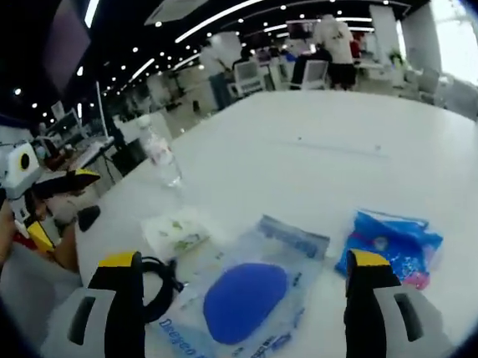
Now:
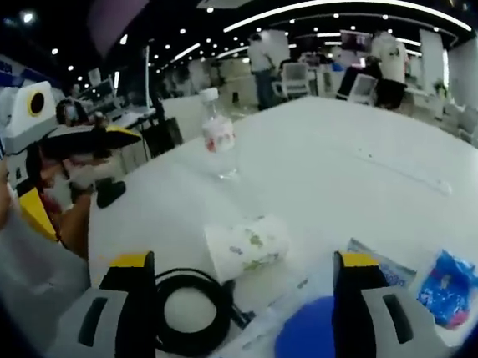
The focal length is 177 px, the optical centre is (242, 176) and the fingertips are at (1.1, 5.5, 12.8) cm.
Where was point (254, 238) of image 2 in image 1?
[175, 224]
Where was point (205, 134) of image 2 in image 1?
[149, 153]
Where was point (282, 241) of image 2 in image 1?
[197, 224]
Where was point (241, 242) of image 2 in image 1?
[167, 228]
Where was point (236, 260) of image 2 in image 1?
[165, 241]
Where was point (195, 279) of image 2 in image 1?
[151, 264]
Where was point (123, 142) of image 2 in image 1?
[89, 181]
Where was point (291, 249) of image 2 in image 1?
[212, 231]
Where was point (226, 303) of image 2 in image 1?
[167, 276]
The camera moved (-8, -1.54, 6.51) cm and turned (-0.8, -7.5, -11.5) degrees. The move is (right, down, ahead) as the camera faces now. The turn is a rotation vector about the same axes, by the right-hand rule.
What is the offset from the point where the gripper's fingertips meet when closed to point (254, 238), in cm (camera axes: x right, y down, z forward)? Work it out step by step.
In image 1: (175, 224)
Lens distortion: too large to triangulate
Depth by eye ≈ 16.0 cm
Right of the camera ≈ 1.1 cm
Down from the camera ≈ 5.9 cm
Offset = (right, down, depth) − fingertips = (1.1, 5.9, 16.0) − (1.1, 5.5, 12.8) = (0.0, 0.4, 3.2) cm
If I closed now, would that point be between the fingertips? no
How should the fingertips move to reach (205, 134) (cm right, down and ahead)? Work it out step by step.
In image 1: (149, 153)
Lens distortion: too large to triangulate
Depth by eye ≈ 30.9 cm
Right of the camera ≈ -6.8 cm
Down from the camera ≈ -7.6 cm
Offset = (right, down, depth) − fingertips = (-6.8, -7.6, 30.9) − (1.1, 5.5, 12.8) = (-7.9, -13.1, 18.1) cm
If I closed now, would that point be between the fingertips? no
